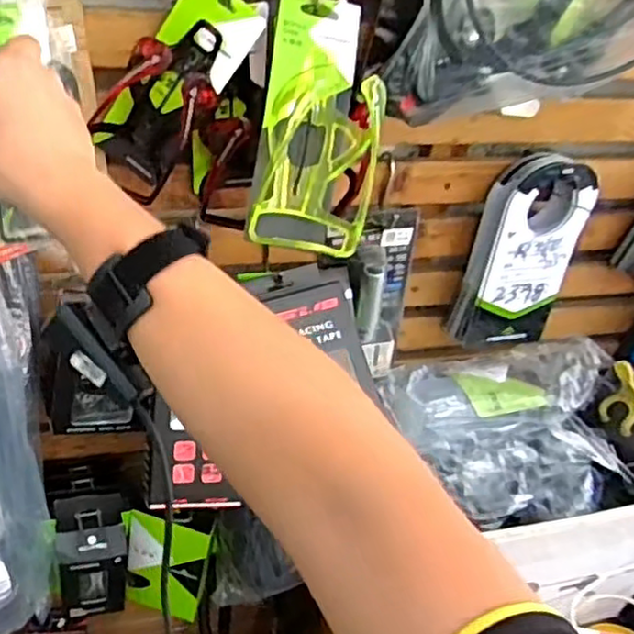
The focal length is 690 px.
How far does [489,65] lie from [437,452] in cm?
40.6

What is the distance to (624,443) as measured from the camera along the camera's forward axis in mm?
910

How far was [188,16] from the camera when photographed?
543mm

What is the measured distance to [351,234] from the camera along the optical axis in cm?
53.2

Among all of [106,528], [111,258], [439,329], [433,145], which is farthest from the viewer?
[439,329]

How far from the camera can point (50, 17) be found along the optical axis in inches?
20.03

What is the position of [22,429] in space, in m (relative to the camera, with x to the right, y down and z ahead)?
(-0.278, 0.106, 0.599)

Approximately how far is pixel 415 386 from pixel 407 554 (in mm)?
533

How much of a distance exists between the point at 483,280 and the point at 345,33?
33.9 cm

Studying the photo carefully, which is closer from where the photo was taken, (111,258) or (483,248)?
(111,258)

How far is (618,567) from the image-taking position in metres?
0.842

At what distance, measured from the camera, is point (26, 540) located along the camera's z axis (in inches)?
26.26

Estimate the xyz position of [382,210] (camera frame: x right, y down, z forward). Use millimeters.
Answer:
(57, -103, 739)

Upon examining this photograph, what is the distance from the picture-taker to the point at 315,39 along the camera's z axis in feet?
1.856

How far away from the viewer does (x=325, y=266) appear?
0.746m

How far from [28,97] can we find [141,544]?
1.817 ft

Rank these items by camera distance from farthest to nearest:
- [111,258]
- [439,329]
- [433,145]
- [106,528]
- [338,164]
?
[439,329]
[433,145]
[106,528]
[338,164]
[111,258]

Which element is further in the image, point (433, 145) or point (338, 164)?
point (433, 145)

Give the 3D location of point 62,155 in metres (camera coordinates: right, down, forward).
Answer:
(-0.144, -0.090, 0.377)

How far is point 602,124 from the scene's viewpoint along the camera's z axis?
0.806 meters

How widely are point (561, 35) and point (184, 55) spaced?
12.81 inches

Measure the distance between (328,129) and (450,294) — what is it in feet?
1.145
